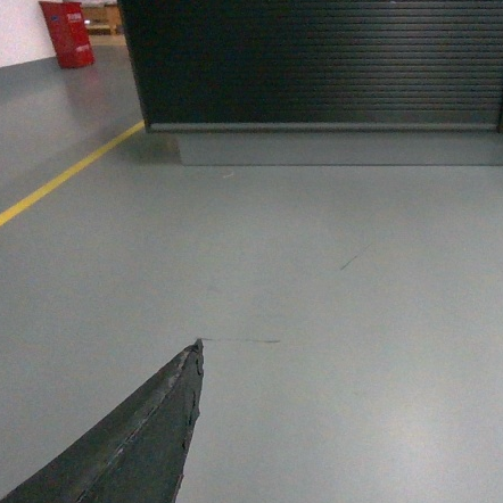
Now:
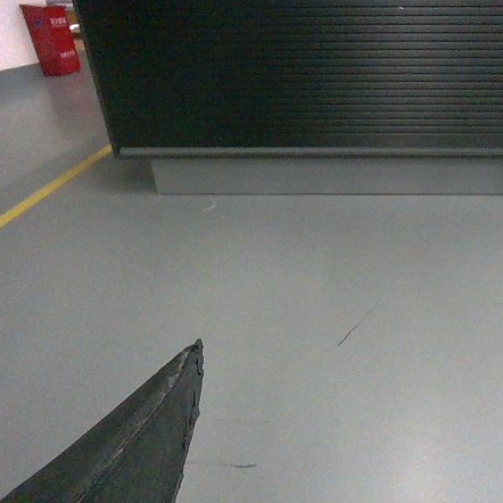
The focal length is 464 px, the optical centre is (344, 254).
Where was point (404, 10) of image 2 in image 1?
[396, 4]
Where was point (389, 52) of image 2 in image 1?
[384, 40]
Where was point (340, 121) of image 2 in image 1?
[342, 99]
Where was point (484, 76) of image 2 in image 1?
[464, 61]
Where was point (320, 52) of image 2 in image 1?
[325, 40]
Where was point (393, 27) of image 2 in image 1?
[387, 18]
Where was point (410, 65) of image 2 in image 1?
[401, 51]
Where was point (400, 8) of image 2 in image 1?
[392, 2]
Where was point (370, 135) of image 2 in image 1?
[368, 112]
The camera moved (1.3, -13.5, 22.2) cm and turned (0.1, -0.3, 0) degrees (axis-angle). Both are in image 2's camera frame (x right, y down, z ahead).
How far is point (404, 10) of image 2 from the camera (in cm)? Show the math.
In image 1: (396, 4)
Lens distortion: small
Corrected for the turn = (396, 4) rotated by (-0.1, 0.3, 0) degrees = (398, 5)
Shift in x = 398 − 404 = -6 px, too small to triangulate
Depth by eye ≈ 120.8 cm
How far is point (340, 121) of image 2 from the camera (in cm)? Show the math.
In image 1: (342, 99)
Lens distortion: small
Corrected for the turn = (342, 99) rotated by (-0.1, 0.3, 0) degrees = (344, 100)
Shift in y = 100 − 121 = -21 px
Pixels from centre = 100 − 254 = -154 px
Depth = (focal length × move down − pixels from centre × move ahead) / shift = (464 × (-13.5) − (-154) × 22.2) / (-21) = (-6264 − (-3418.8)) / (-21) = -2845.2 / (-21) = 135.5 cm
